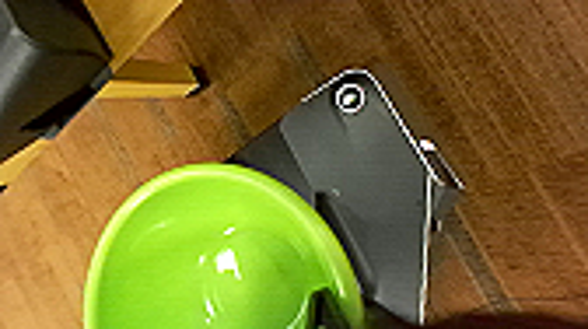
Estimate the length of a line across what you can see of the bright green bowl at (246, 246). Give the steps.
Real size ≈ 10.5 cm
Edge pixels: (99, 246), (337, 246)
Size in the image = 337 - 99 = 238 px
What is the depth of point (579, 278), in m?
0.743
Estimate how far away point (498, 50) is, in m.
0.724
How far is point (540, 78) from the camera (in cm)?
70.2
